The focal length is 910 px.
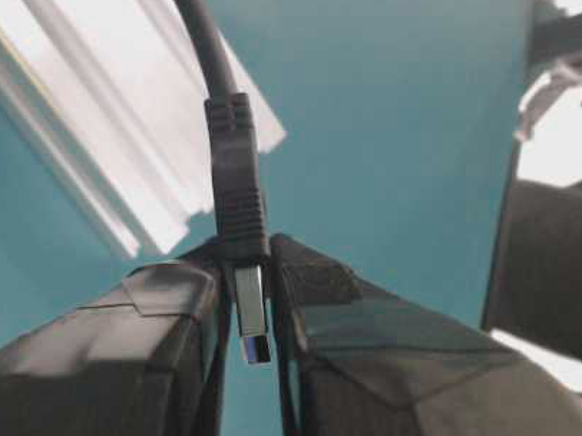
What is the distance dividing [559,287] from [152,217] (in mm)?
210

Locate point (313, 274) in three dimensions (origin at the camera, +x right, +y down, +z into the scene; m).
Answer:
(0.003, 0.008, 0.122)

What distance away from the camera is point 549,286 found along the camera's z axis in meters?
0.397

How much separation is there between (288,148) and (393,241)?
59mm

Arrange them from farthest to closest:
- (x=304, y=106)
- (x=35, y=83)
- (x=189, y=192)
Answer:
(x=304, y=106) → (x=189, y=192) → (x=35, y=83)

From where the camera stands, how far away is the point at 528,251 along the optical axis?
0.398 m

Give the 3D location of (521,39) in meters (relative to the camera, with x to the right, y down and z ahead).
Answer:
(0.102, -0.079, 0.407)

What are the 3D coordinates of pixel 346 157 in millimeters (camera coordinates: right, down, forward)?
(20, -23, 338)

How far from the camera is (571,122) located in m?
0.420

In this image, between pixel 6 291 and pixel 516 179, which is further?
pixel 516 179

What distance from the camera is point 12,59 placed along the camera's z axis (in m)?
0.238

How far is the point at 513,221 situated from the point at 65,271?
0.206 m

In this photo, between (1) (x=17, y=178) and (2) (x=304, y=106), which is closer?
(1) (x=17, y=178)

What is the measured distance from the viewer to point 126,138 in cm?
25.5

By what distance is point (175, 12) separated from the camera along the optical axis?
10.50 inches

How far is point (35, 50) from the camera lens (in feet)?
0.786

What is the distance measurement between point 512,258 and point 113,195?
200mm

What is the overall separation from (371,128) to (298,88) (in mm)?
37

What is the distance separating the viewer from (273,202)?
31.6cm

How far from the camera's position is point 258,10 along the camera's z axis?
12.52 inches

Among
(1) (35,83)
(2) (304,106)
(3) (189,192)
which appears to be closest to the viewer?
(1) (35,83)

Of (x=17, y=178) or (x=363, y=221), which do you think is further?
(x=363, y=221)

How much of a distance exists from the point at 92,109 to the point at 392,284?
0.147 m
